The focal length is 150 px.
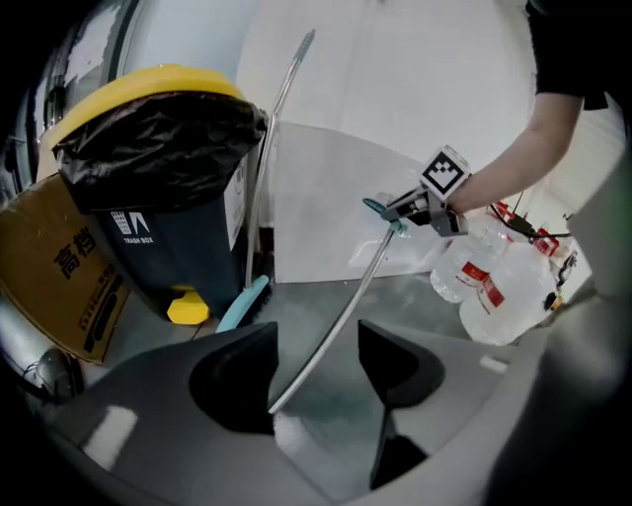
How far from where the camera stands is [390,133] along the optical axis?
0.293 metres

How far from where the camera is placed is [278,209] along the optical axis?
1.198 ft

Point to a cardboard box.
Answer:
(59, 278)

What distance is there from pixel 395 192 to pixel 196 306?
2.279 feet

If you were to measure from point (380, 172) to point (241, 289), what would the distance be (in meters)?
0.487

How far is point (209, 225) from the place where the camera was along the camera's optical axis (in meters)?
0.210

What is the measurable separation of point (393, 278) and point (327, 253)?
42.1 centimetres

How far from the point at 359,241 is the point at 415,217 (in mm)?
228

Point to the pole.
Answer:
(346, 317)

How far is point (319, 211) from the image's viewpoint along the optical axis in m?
0.397

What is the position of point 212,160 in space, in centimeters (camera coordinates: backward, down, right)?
(-15.5, -12.1, -14.1)

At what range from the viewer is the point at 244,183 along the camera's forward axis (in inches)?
12.89

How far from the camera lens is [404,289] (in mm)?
654

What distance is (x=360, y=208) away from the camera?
0.418m

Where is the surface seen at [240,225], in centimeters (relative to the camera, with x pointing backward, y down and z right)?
(-34.5, -6.5, -19.5)

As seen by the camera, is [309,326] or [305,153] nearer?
[305,153]

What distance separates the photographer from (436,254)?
2.292ft

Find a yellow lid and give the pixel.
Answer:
(176, 79)

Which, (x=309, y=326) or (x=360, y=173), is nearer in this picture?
(x=360, y=173)

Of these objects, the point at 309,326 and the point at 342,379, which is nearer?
the point at 342,379
